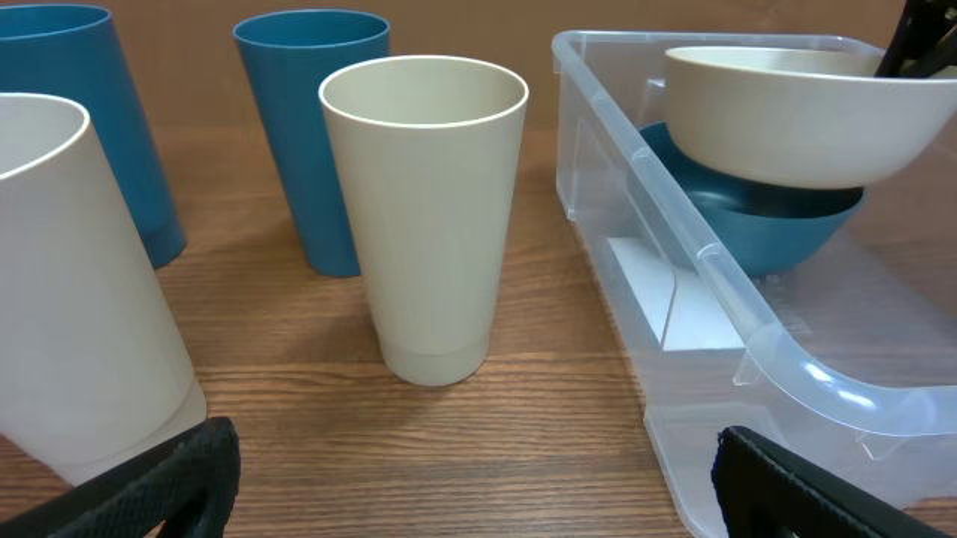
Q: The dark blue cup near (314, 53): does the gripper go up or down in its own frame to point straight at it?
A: up
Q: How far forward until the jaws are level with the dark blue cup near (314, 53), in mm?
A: 208 mm
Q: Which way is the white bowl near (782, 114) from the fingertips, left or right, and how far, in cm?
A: 16.9 cm to the right
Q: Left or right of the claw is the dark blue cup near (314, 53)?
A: left
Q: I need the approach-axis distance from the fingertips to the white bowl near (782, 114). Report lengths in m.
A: 0.210 m
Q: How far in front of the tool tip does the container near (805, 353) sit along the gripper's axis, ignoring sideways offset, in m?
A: 0.049 m
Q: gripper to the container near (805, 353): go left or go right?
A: right
